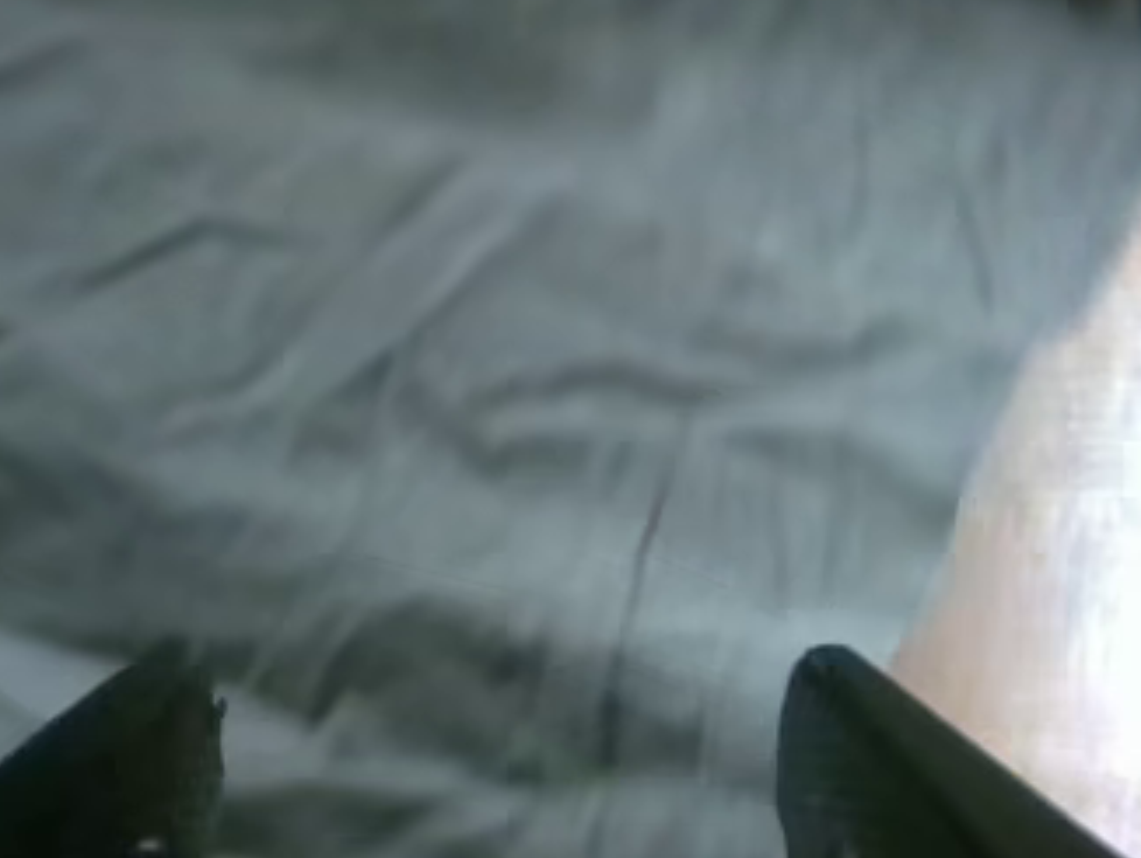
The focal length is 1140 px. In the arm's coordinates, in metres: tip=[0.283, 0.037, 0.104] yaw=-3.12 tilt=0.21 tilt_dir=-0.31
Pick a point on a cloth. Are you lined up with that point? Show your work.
Cloth: at (264, 166)
Spot straight below the gripper: (627, 276)
Gap right in the picture ≈ -0.064 m
Gap up in the picture ≈ 0.016 m
Picture right, in the arm's axes = (cos(yaw), sin(yaw)) = (cos(-3.12), sin(-3.12)) = (-1.000, -0.022)
Picture up, in the arm's axes = (-sin(yaw), cos(yaw)) = (0.022, -1.000)
Move = gap right * picture right + gap up * picture up = -0.064 * (-1.000, -0.022) + 0.016 * (0.022, -1.000) = (0.064, -0.015) m
Goal = tip + move = (0.283, 0.037) + (0.064, -0.015) = (0.347, 0.022) m
Distance to move = sqrt(0.064^2 + (-0.015)^2) = 0.066 m
Lined up (within 0.02 m)? 0.066 >= 0.02, so no
